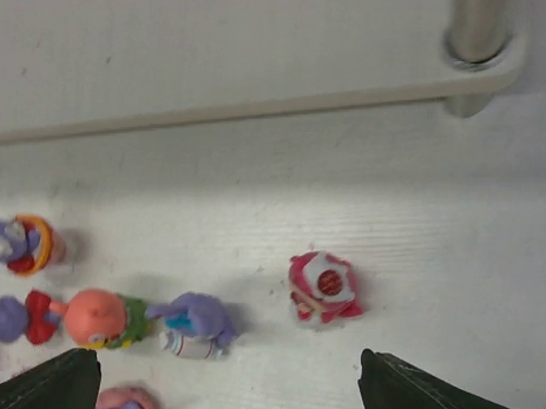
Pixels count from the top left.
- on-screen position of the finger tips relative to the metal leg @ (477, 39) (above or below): Below.
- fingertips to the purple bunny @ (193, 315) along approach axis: 7.3 centimetres.
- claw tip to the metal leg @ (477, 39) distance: 16.6 centimetres.
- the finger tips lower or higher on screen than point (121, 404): Higher.
